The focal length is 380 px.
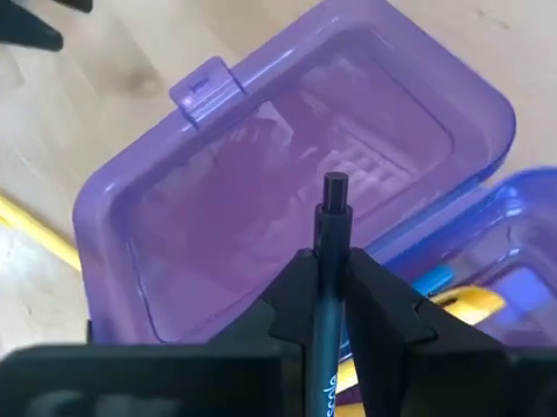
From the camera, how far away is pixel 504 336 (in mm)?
149

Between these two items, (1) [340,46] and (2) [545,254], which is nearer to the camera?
(2) [545,254]

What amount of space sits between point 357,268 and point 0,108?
1.144 feet

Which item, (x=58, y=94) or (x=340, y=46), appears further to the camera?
(x=58, y=94)

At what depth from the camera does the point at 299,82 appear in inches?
8.58

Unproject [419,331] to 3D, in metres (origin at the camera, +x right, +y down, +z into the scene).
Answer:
(0.023, 0.020, 0.061)

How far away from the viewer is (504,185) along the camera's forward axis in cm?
15.5

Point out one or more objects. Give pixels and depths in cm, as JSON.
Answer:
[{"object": "dark pen", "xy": [328, 278], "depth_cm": 9.6}]

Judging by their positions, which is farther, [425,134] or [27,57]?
[27,57]

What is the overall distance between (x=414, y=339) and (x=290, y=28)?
0.216 metres

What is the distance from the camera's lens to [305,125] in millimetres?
209

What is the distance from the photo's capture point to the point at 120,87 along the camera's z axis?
27.2cm

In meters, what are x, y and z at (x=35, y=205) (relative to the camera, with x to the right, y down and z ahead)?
(-0.169, -0.002, 0.270)

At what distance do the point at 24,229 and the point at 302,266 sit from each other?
0.247 m

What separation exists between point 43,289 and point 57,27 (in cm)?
22.0

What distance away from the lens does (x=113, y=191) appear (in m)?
0.241

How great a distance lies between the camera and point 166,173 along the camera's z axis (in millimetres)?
234

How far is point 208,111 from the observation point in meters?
0.234
